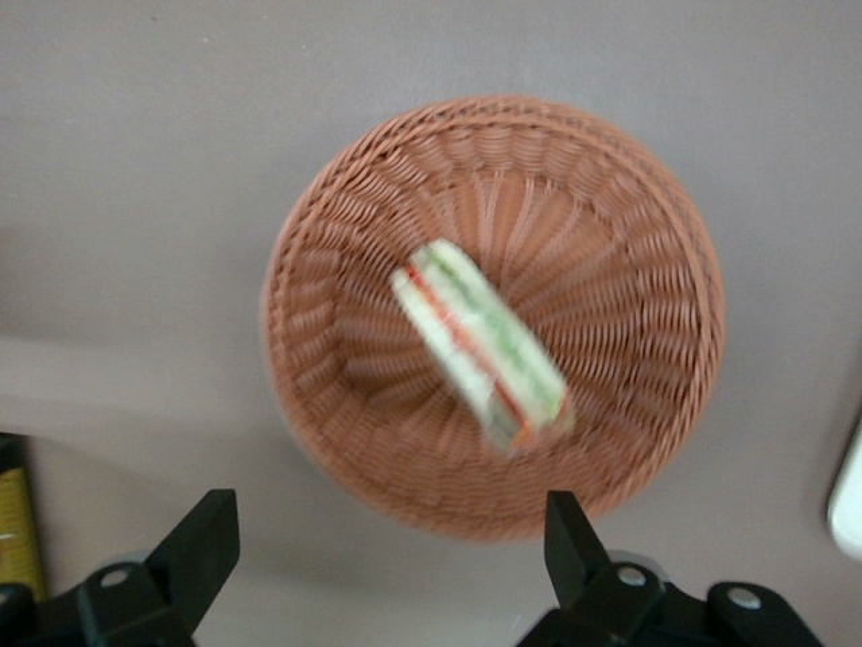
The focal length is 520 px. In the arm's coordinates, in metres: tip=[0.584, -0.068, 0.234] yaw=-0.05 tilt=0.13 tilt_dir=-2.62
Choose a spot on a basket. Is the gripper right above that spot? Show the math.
Basket: at (590, 241)
Where the gripper would land: (440, 362)
Error right in the picture ~ 0.095 m
Error up in the picture ~ 0.064 m
Picture right, in the arm's axes = (cos(yaw), sin(yaw)) = (cos(-0.05), sin(-0.05)) = (0.999, -0.050)
Picture up, in the arm's axes = (-sin(yaw), cos(yaw)) = (0.050, 0.999)
Move = error right * picture right + error up * picture up = 0.095 * (0.999, -0.050) + 0.064 * (0.050, 0.999) = (0.098, 0.059) m
New position = tip + move = (0.584, -0.068) + (0.098, 0.059) = (0.682, -0.009) m
Length of the move = sqrt(0.098**2 + 0.059**2) = 0.114 m
Lined up (within 0.02 m)? 0.114 >= 0.02, so no
